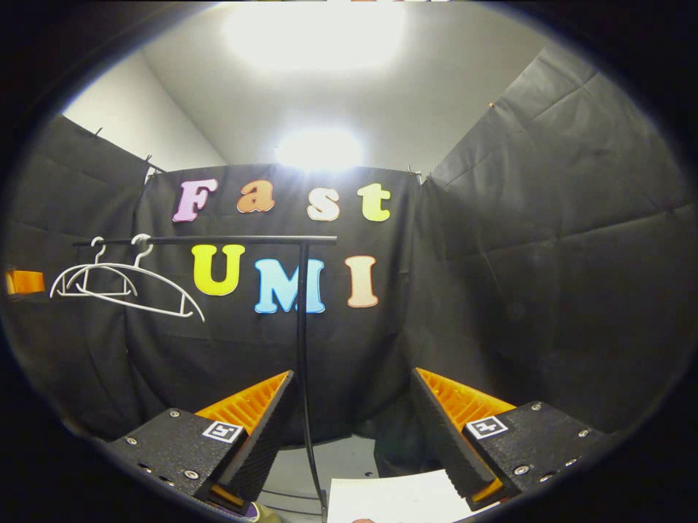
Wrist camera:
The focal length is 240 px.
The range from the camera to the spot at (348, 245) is 4 feet.
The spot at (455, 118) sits 7 feet from the camera.
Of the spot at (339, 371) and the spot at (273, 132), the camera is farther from the spot at (273, 132).
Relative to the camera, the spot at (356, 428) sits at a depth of 4 feet.
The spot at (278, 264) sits 4 feet from the camera.
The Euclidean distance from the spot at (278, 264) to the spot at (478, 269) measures 3 feet.
